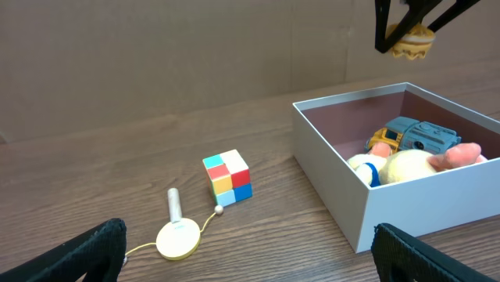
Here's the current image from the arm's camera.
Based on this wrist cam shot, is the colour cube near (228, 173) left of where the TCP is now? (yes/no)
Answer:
yes
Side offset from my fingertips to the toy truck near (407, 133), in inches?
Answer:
Approximately 8 inches right.
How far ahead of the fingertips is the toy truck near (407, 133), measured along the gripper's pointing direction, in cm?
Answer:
Still 22 centimetres.
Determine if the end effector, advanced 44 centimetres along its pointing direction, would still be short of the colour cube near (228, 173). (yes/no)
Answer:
no
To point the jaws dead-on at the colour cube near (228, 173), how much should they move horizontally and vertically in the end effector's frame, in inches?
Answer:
The gripper should go 1 inch left and 4 inches down.
